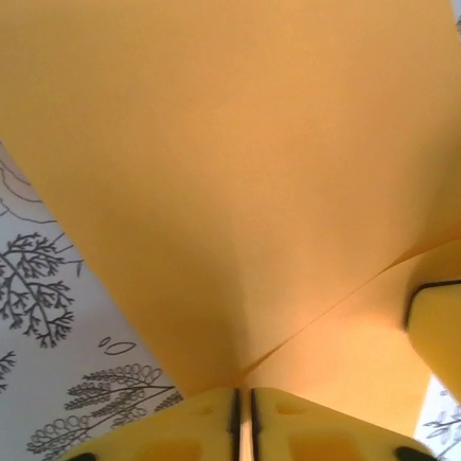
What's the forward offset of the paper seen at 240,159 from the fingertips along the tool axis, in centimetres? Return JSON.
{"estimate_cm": 1.5}
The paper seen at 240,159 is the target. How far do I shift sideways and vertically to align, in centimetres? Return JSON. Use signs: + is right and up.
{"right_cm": -0.1, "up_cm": 5.3}
